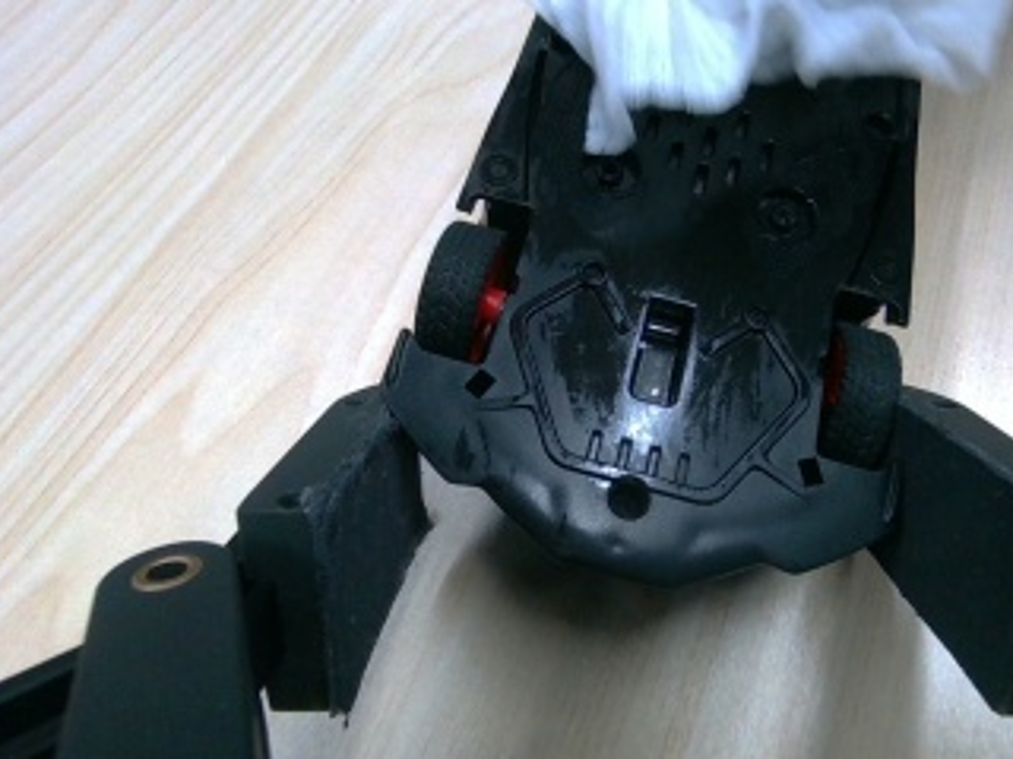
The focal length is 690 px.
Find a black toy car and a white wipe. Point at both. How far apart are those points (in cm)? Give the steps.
Black toy car: at (641, 377), depth ≈ 8.2 cm
White wipe: at (679, 55), depth ≈ 8.1 cm
Gap across the image ≈ 3.9 cm
Depth gap = 8.2 − 8.1 = 0.1 cm
Total distance = √(gap across the image² + depth gap²) = √(3.9² + 0.1²) = 3.9 cm
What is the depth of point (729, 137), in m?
0.090
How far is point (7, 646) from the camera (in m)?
0.115
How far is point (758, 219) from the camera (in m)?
0.088
